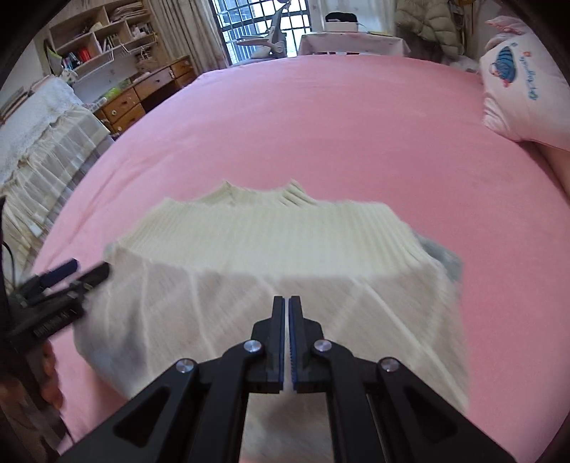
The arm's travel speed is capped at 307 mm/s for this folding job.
Q1. How far off is the sweater at (249, 291) from whoever took this picture? Answer in cm. Round it. Reply in plain English.
A1. The sweater at (249, 291) sits 20 cm from the camera.

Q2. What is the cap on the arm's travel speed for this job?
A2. The arm's travel speed is capped at 307 mm/s.

Q3. The spot at (160, 261) is how far from the camera? Answer in cm. Round it. Reply in plain English.
A3. The scene depth at the spot at (160, 261) is 24 cm.

Q4. Camera-to-spot at (126, 249) range? Answer in cm. Round it. Reply in plain English.
A4. The z-distance from the camera to the spot at (126, 249) is 27 cm.

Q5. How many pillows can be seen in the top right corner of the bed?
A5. At least one

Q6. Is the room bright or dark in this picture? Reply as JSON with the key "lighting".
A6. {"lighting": "bright"}

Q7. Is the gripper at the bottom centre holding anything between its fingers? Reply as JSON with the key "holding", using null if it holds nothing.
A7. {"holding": null}

Q8. In this picture, how far from the camera is the spot at (410, 191)? Answer in cm. Round it. Reply in plain English.
A8. The estimated depth of the spot at (410, 191) from the camera is 24 cm.

